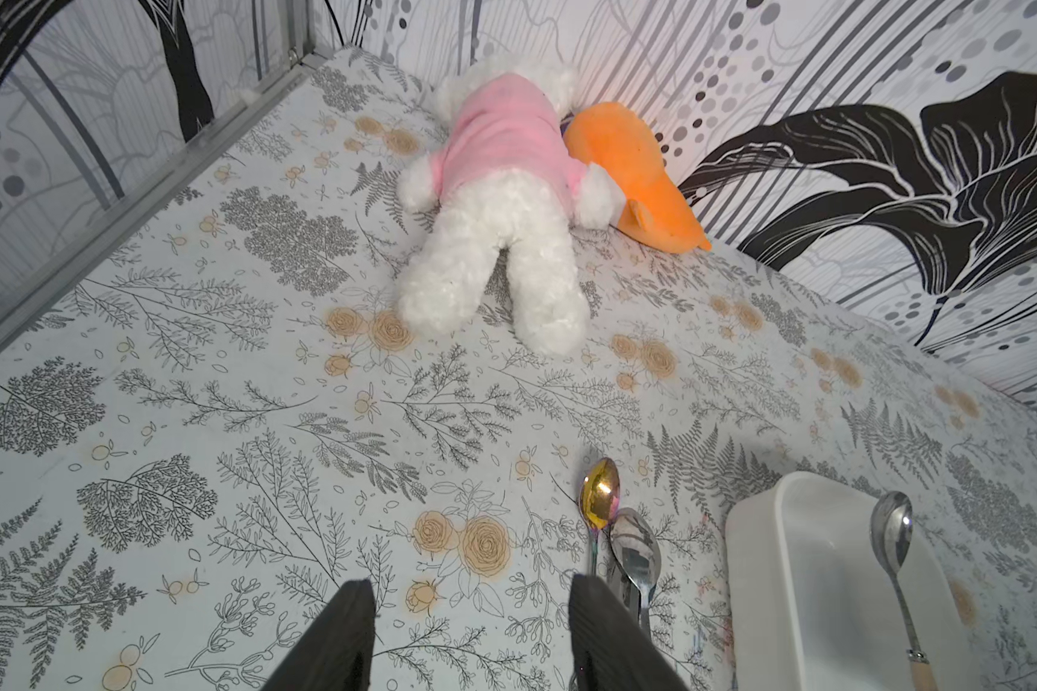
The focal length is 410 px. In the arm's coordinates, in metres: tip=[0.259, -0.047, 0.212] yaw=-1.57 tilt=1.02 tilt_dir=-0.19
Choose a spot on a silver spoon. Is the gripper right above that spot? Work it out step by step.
Silver spoon: at (634, 540)
Going straight down, the gripper lands at: (377, 607)
Error right in the picture ≈ 0.191 m
Error up in the picture ≈ 0.042 m
Picture right, in the arm's axes = (cos(yaw), sin(yaw)) = (cos(-1.57), sin(-1.57)) = (0.001, -1.000)
Picture up, in the arm's axes = (-sin(yaw), cos(yaw)) = (1.000, 0.001)
Move = error right × picture right + error up × picture up = 0.191 × (0.001, -1.000) + 0.042 × (1.000, 0.001) = (0.042, -0.191) m
New position = tip + move = (0.259, -0.047) + (0.042, -0.191) = (0.301, -0.238) m
Distance to move = √(0.042² + (-0.191)²) = 0.196 m
Lined up (within 0.02 m)? 0.196 ≥ 0.02, so no
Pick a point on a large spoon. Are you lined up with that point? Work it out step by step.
Large spoon: at (890, 520)
Going straight down, the gripper lands at: (377, 607)
Error right in the picture ≈ 0.336 m
Error up in the picture ≈ 0.046 m
Picture right, in the arm's axes = (cos(yaw), sin(yaw)) = (cos(-1.57), sin(-1.57)) = (0.001, -1.000)
Picture up, in the arm's axes = (-sin(yaw), cos(yaw)) = (1.000, 0.001)
Move = error right × picture right + error up × picture up = 0.336 × (0.001, -1.000) + 0.046 × (1.000, 0.001) = (0.046, -0.336) m
New position = tip + move = (0.259, -0.047) + (0.046, -0.336) = (0.305, -0.383) m
Distance to move = √(0.046² + (-0.336)²) = 0.339 m
Lined up (within 0.02 m)? 0.339 ≥ 0.02, so no
